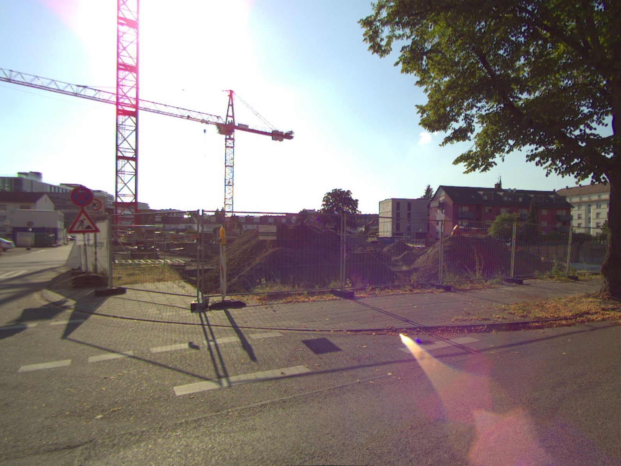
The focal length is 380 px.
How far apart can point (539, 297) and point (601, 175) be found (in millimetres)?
3329

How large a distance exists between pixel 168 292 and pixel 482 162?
11529 mm

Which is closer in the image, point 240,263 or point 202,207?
point 202,207

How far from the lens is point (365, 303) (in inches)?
335

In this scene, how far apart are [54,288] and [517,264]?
25577mm

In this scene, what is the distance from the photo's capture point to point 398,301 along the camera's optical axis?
8.58 m

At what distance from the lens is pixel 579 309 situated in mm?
7993

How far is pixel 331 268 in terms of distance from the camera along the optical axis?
15.0 m

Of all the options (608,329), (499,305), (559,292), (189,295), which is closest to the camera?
(608,329)

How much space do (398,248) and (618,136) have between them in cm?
2239

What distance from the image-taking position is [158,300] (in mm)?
8738

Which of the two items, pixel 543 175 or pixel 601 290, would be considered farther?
pixel 543 175

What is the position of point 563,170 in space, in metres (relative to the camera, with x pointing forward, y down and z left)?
(9.60, -1.57, -6.61)

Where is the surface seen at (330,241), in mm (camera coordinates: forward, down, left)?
(17154, 367, -929)

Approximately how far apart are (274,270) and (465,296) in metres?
7.14

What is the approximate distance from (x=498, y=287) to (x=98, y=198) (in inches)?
513

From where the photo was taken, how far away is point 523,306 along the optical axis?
7.99 metres

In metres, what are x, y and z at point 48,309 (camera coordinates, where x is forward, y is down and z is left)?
(7.97, 1.47, 5.22)

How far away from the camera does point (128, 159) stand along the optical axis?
132 ft

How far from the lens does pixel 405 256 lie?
94.5ft

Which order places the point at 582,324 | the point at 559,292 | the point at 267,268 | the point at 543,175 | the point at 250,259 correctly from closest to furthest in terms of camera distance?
the point at 582,324 → the point at 559,292 → the point at 543,175 → the point at 267,268 → the point at 250,259

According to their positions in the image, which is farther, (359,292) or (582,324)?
(359,292)

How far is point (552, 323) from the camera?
22.7ft
